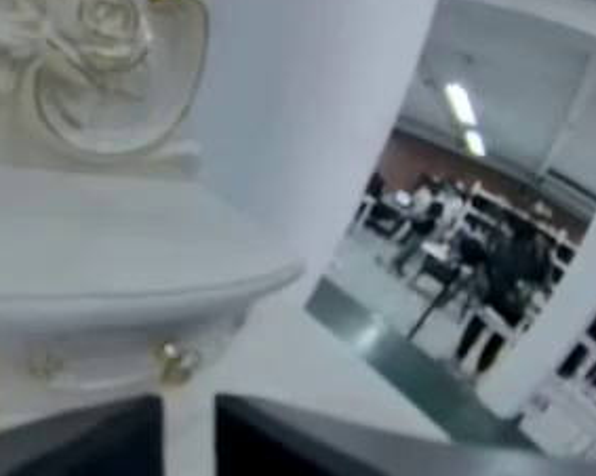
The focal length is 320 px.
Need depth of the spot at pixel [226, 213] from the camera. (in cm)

~22.9 cm

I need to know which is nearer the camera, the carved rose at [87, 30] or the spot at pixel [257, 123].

The carved rose at [87, 30]

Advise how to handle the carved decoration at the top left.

Avoid gripping the raised carving hard, as its details could chip or scratch.

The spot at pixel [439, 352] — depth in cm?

~276.3 cm

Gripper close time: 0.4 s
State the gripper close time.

0.4 s

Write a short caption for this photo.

Ornate white furniture beside a busy workroom

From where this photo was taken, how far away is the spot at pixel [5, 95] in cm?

~11.4 cm

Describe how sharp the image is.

Blurry and soft throughout

